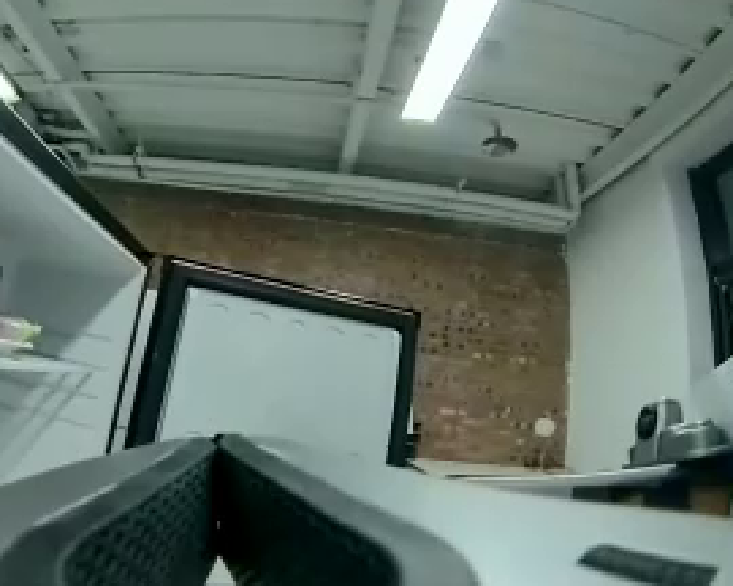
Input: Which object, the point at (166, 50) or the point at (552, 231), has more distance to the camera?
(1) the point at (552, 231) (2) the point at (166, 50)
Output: 1
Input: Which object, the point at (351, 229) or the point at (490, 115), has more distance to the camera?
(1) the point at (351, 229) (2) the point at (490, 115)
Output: 1
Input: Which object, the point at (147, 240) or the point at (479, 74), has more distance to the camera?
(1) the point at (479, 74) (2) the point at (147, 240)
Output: 2
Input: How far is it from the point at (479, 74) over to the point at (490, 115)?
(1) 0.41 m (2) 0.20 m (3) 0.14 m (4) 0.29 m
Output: 1
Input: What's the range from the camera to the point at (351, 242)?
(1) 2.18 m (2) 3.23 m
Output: 2
